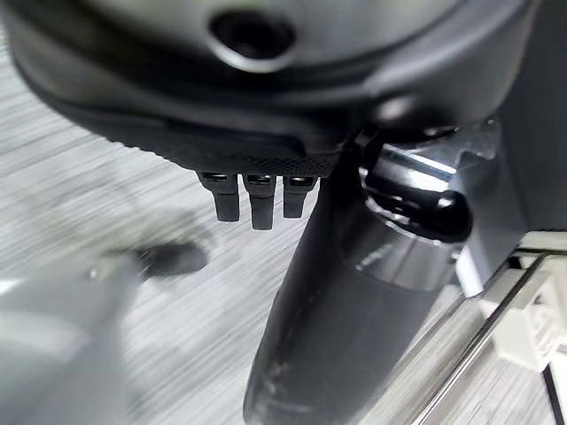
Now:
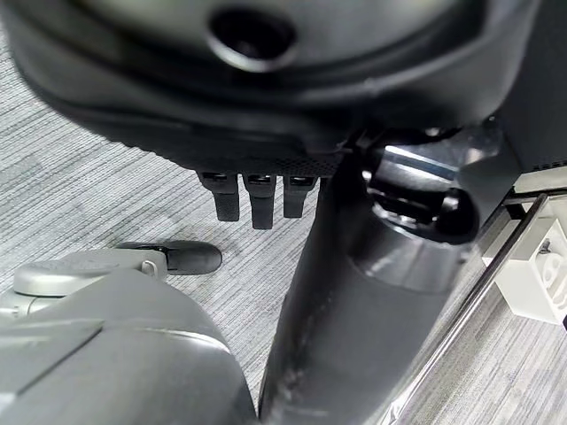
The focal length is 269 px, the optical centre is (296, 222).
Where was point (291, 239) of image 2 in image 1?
hidden
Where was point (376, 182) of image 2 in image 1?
on the gripper
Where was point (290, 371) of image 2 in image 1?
on the gripper
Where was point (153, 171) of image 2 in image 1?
hidden
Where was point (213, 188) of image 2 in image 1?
on the gripper
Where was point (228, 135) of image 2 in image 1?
on the gripper
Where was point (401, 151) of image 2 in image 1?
moved
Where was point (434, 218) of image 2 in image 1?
on the gripper
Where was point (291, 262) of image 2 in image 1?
hidden
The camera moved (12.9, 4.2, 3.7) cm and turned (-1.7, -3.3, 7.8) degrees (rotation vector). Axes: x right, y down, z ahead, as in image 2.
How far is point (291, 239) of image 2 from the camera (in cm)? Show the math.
Match in image 1: hidden, so can't triangulate
Depth by eye ≈ 70.6 cm
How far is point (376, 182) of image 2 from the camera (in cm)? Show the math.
Match in image 1: it moves with the camera, so can't triangulate
Depth by eye ≈ 6.9 cm
